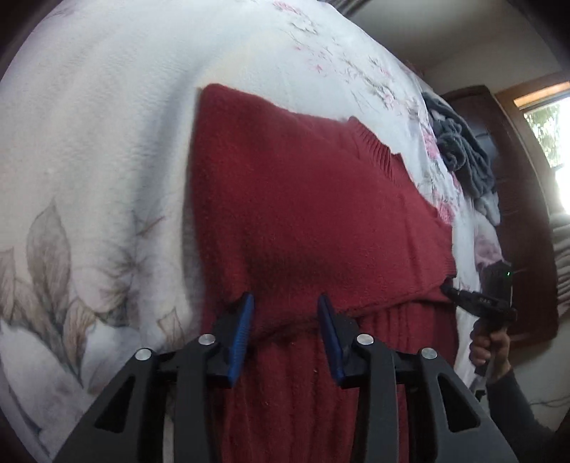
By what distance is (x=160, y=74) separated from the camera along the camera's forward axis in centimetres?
11.5

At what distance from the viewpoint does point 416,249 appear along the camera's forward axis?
0.752 feet

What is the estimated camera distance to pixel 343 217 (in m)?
0.158

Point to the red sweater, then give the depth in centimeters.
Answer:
(303, 213), 13.7 centimeters

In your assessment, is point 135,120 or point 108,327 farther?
point 135,120

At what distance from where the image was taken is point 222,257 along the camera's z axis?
4.34 inches

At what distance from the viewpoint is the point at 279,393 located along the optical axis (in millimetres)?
106

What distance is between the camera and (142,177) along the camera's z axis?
0.099m

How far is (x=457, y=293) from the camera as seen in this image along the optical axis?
28.6 centimetres

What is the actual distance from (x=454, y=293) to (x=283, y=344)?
1.118 ft

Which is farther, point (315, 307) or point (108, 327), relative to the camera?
point (315, 307)

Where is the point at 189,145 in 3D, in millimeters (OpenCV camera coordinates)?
(-60, -61, 119)

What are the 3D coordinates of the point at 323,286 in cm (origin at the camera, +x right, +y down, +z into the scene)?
(2.5, 2.8, 13.6)

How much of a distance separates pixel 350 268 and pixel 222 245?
0.296ft

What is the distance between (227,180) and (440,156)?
2.461 feet

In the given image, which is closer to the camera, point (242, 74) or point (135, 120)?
point (135, 120)

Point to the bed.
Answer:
(89,160)

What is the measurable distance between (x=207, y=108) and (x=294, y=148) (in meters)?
0.071

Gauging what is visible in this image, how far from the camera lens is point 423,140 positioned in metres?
0.453
